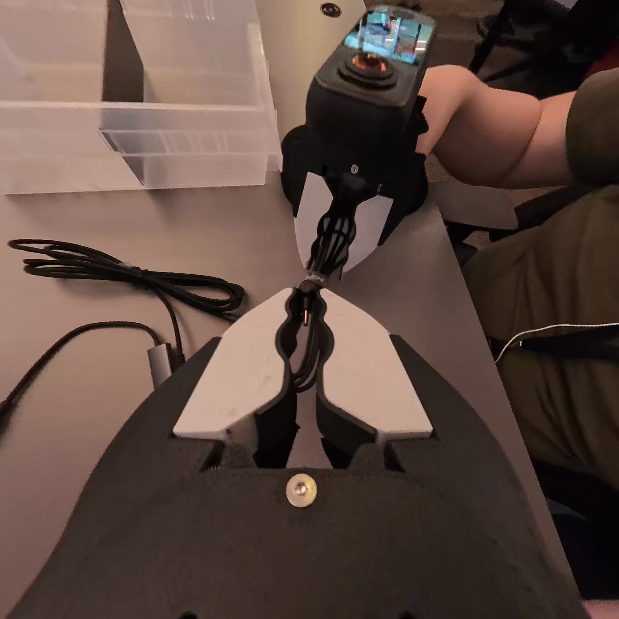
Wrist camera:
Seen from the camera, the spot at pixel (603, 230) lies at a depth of 25 centimetres.
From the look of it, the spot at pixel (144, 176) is 27 centimetres from the camera.
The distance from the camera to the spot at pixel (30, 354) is 23 centimetres.
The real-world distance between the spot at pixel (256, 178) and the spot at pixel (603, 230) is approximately 36 centimetres.
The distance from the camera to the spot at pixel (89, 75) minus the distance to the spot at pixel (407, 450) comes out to 26 centimetres.
